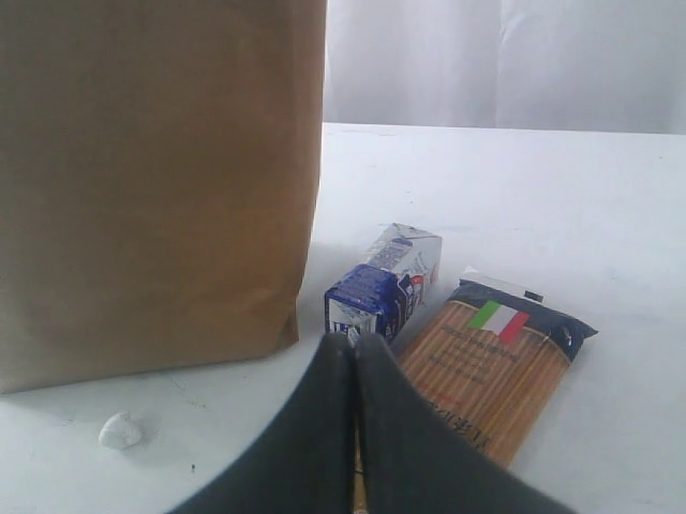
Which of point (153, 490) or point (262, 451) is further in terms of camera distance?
point (153, 490)

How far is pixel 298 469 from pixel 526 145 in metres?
0.622

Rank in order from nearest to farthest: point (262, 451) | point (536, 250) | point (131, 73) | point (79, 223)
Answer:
point (262, 451), point (131, 73), point (79, 223), point (536, 250)

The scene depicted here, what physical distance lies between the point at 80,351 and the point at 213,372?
0.083 m

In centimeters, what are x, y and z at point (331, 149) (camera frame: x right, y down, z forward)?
(-1.3, -10.8, 67.1)

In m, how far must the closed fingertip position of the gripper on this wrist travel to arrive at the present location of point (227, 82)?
0.181

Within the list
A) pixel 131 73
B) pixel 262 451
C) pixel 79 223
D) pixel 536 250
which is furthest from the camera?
pixel 536 250

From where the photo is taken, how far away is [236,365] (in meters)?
0.362

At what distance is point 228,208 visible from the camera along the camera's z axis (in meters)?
0.295

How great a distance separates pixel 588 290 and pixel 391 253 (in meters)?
0.156

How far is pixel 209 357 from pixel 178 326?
0.111ft

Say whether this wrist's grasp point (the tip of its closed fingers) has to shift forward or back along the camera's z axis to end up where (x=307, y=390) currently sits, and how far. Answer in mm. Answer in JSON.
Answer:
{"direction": "back", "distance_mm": 30}

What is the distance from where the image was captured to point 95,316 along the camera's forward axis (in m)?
0.320

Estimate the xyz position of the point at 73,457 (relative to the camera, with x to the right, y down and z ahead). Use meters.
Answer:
(-0.156, 0.130, 0.310)

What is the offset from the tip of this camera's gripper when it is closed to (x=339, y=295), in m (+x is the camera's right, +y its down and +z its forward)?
(-0.003, 0.006, 0.224)

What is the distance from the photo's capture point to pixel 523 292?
0.375m

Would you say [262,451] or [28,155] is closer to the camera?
[262,451]

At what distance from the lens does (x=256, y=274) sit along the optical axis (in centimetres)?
32.6

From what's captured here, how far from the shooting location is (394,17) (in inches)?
28.27

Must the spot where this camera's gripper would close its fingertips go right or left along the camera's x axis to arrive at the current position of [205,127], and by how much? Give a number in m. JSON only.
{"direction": "left", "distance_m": 0.070}

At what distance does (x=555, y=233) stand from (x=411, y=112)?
14.56 inches

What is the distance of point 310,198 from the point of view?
12.57 inches

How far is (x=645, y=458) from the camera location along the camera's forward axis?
0.284m

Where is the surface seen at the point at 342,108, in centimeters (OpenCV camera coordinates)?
(0.1, -19.4, 81.4)

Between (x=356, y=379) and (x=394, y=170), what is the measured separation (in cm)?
52.1

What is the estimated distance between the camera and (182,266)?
1.016 ft

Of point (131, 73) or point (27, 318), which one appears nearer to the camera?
point (131, 73)
